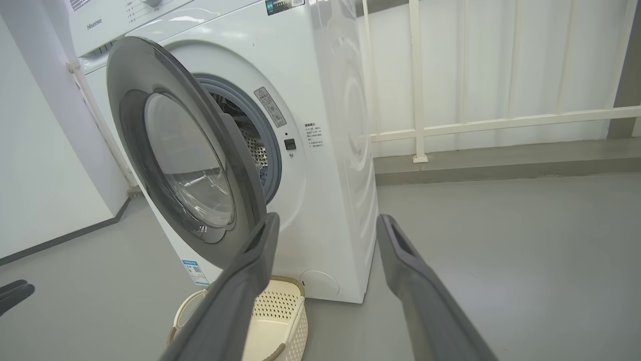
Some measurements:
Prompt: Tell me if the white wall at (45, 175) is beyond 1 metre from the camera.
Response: yes

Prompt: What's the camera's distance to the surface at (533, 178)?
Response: around 1.036 metres

